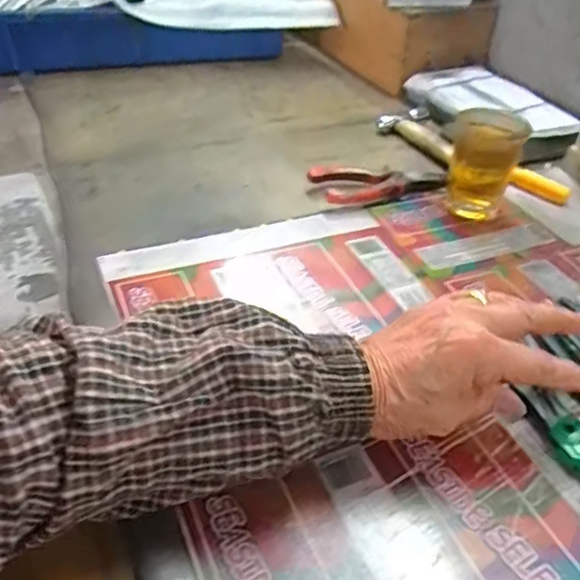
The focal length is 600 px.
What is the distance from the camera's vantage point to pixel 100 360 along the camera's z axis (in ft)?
0.830

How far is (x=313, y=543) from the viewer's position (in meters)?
0.291

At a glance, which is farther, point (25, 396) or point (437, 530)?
point (437, 530)

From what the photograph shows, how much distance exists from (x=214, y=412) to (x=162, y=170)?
38.3 centimetres

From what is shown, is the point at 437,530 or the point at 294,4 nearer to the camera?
the point at 437,530

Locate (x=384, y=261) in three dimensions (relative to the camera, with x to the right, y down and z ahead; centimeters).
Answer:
(7.5, -2.3, 47.4)

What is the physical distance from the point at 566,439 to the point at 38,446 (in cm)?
27.2

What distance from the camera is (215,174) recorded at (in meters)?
0.589

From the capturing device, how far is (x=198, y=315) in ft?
0.996

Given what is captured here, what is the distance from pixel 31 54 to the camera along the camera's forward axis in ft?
2.469

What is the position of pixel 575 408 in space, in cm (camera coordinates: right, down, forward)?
(17.4, 7.2, 36.7)

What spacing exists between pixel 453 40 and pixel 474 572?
642mm

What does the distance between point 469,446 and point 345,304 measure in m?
0.133

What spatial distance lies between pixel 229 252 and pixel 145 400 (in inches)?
9.23

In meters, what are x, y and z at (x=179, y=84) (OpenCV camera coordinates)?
(-0.141, -0.263, 0.773)

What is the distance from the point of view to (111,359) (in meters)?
0.257

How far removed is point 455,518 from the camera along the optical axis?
11.99 inches

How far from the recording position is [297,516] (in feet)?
0.990

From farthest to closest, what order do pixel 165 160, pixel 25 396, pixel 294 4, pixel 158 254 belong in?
1. pixel 294 4
2. pixel 165 160
3. pixel 158 254
4. pixel 25 396

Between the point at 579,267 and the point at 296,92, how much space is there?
0.419 metres

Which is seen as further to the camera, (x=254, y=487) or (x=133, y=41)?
(x=133, y=41)

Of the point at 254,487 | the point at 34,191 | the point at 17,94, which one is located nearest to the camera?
the point at 254,487

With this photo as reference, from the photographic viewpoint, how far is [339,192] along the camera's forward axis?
1.770 ft
